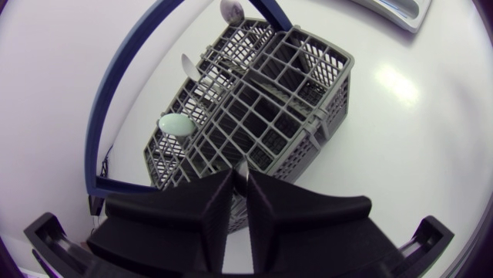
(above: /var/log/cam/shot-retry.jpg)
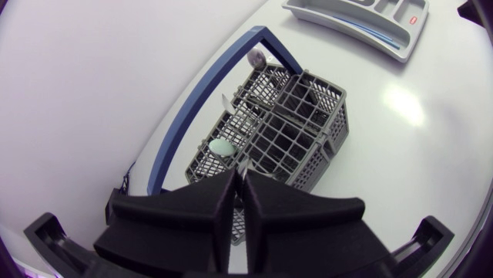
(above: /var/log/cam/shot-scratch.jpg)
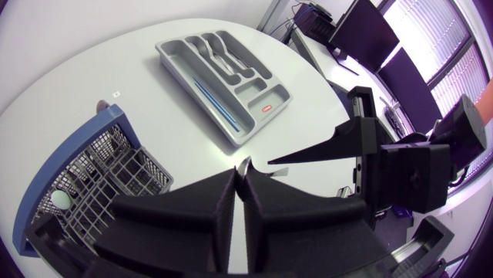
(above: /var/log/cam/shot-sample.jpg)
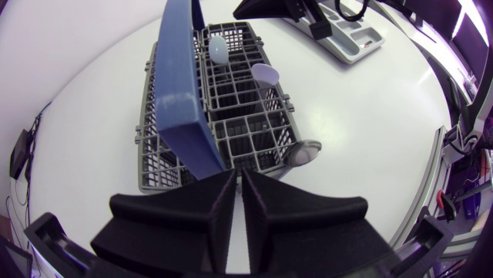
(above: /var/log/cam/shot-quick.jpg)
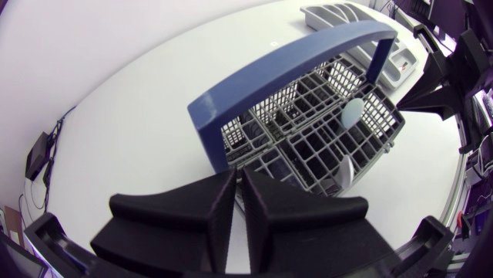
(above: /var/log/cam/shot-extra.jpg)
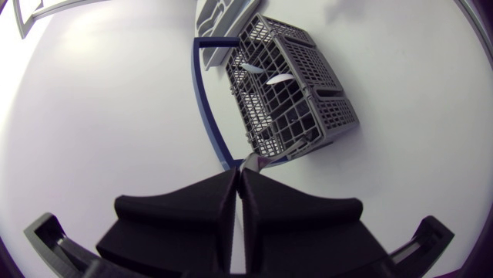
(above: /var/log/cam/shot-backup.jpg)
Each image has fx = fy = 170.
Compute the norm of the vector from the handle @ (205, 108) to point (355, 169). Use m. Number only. 0.261
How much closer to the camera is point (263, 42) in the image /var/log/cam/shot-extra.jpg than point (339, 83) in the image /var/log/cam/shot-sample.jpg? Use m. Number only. 0.450
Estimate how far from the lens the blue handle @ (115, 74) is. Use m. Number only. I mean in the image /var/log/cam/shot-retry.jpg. 0.071
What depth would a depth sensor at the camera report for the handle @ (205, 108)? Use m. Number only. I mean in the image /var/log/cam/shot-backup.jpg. 0.205
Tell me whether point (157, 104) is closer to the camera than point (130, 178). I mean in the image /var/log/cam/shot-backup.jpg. No
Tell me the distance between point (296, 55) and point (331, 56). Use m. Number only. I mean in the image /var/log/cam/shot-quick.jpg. 0.096
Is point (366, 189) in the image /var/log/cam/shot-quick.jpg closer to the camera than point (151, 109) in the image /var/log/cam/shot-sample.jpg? Yes
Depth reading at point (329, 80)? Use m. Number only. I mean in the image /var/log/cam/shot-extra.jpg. 0.189
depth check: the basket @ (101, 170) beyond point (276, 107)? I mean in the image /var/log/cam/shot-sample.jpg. No
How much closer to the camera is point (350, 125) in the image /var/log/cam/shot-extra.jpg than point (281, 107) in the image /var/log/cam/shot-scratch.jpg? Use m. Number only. 0.051
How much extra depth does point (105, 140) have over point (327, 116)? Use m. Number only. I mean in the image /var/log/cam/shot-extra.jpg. 0.173
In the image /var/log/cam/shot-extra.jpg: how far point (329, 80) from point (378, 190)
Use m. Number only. 0.209
